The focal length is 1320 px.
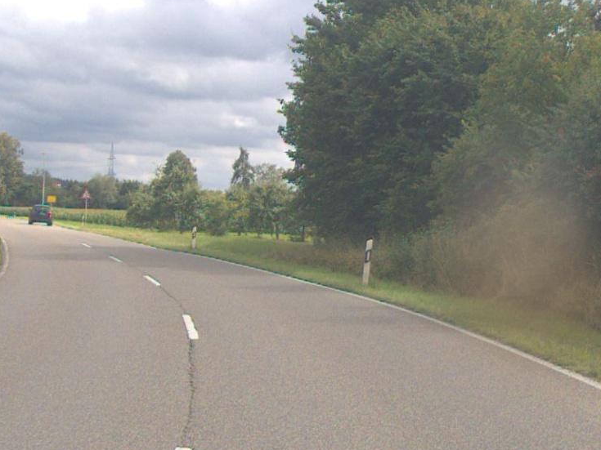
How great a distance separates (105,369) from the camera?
1395cm

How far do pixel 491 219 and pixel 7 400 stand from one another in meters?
16.9

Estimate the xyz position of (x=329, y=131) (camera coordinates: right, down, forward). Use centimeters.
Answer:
(93, -287, 4282)

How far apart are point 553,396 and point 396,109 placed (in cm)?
2756

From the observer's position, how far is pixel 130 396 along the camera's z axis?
11833 millimetres

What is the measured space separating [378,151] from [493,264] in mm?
13278

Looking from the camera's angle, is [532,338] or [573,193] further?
[573,193]

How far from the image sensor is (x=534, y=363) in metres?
14.1

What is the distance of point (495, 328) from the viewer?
17.5m

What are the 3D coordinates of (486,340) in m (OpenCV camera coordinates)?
(2.38, 1.40, 16.78)

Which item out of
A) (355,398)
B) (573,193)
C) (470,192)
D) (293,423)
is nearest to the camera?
(293,423)

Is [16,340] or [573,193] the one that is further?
[573,193]

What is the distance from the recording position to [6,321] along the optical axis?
1981 cm

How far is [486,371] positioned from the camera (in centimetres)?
1350

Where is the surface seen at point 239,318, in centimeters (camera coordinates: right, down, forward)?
(-94, 136, 2034)

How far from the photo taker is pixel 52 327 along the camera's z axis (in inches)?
741

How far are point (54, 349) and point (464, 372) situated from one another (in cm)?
511

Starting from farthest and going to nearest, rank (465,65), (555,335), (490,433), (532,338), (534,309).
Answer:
1. (465,65)
2. (534,309)
3. (555,335)
4. (532,338)
5. (490,433)

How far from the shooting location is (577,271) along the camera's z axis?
21.5 meters

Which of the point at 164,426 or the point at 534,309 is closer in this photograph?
the point at 164,426

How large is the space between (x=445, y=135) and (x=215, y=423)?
25812mm

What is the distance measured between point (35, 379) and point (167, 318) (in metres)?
7.47

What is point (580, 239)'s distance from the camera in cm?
2134
